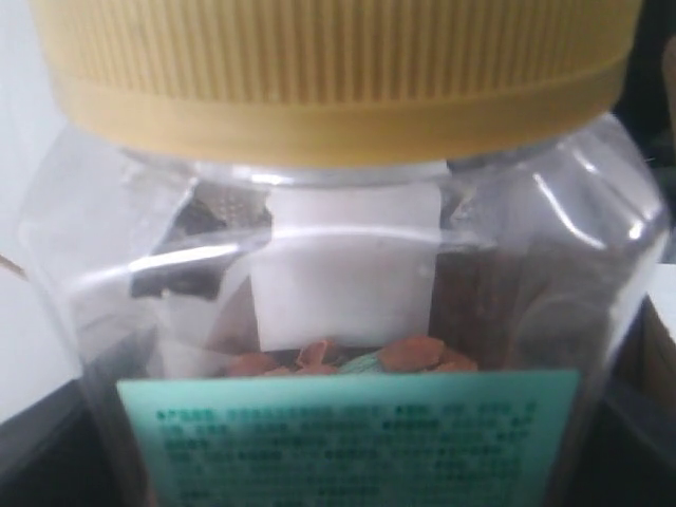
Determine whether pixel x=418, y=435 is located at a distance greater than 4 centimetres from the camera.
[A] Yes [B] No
A
